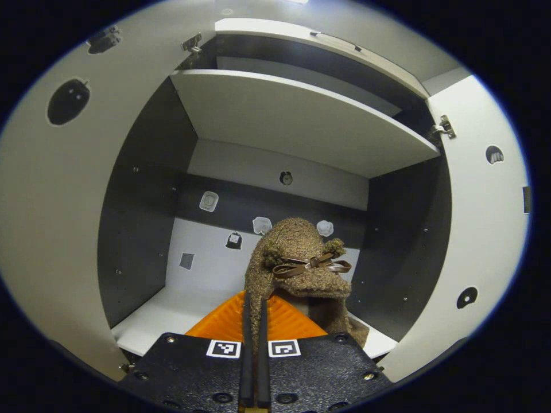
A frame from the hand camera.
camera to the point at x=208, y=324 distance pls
Around 7.8 centimeters.
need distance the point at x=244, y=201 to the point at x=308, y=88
It comes to 29.4 centimeters.
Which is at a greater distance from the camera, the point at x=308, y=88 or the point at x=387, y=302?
The point at x=387, y=302 is the more distant one.
